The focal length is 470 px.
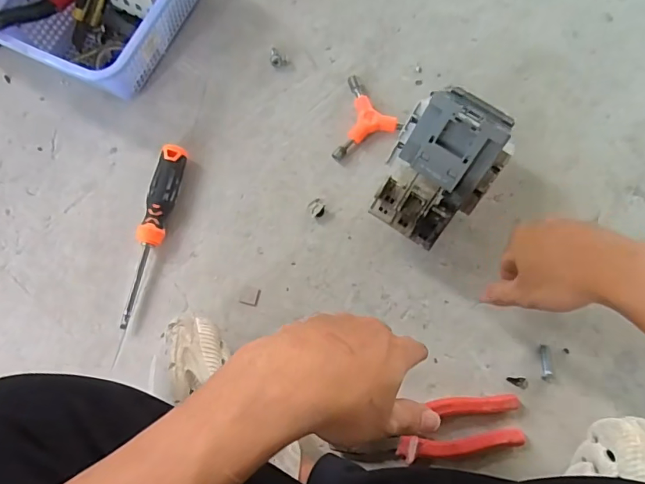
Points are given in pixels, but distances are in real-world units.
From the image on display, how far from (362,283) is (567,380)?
0.23 meters

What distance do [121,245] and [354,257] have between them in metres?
0.25

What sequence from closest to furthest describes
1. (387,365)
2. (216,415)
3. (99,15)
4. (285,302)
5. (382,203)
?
(216,415) → (387,365) → (382,203) → (285,302) → (99,15)

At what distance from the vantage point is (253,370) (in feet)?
0.76

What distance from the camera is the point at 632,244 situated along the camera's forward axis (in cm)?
33.1

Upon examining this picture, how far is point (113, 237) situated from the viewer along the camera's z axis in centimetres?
51.0

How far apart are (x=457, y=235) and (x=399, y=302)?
10.0cm

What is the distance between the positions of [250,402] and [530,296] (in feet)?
0.84

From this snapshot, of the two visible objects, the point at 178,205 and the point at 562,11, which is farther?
the point at 562,11

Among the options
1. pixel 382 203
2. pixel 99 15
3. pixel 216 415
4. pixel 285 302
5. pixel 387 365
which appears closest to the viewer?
pixel 216 415

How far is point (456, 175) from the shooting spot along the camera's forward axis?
386 millimetres

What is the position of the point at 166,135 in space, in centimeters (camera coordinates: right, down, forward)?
(-18.0, -12.2, 53.9)

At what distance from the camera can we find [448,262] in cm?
50.6

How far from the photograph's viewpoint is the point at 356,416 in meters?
0.24

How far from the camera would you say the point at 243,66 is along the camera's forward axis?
0.57 m

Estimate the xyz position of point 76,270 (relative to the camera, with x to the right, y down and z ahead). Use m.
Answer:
(-0.264, 0.030, 0.502)

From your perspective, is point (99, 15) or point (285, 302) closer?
point (285, 302)

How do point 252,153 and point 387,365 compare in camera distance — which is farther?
point 252,153

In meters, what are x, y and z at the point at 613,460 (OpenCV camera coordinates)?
(0.236, 0.177, 0.378)

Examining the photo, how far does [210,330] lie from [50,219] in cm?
24.6

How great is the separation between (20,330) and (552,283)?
511 millimetres

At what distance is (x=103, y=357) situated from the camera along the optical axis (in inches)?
18.73

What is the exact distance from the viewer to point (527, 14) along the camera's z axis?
0.59m
